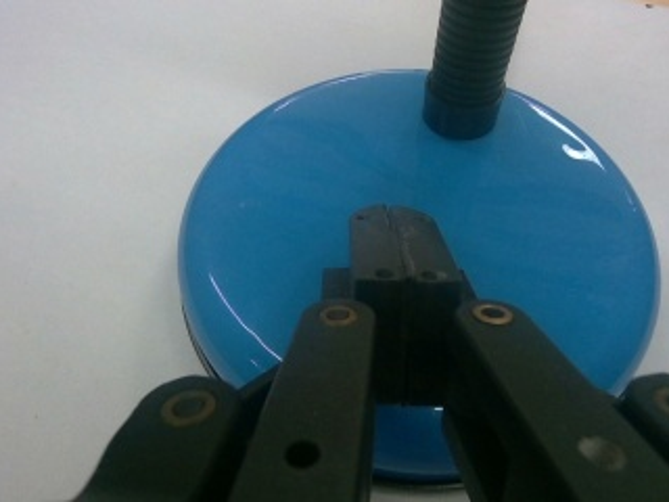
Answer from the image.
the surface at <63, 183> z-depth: 17.1cm
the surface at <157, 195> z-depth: 16.7cm
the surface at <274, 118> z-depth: 15.0cm
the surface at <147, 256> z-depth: 15.2cm
